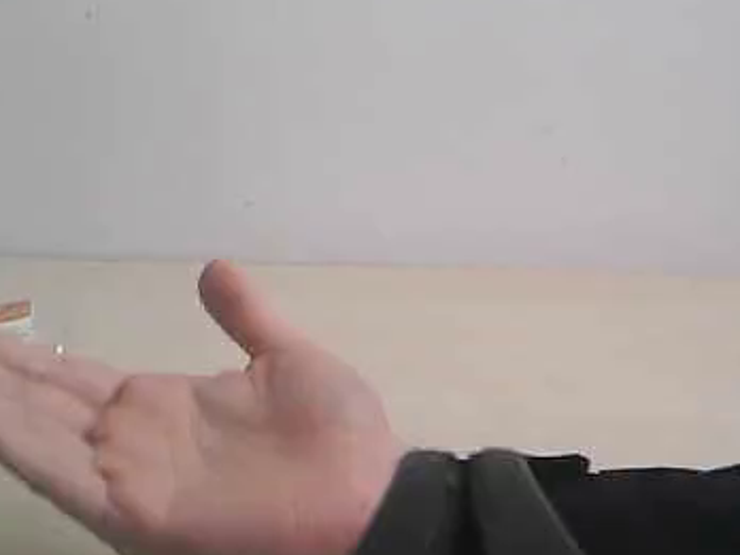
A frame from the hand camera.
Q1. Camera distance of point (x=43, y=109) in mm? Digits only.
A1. 691

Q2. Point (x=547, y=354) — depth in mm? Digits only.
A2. 606

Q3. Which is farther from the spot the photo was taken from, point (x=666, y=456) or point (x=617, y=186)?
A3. point (x=617, y=186)

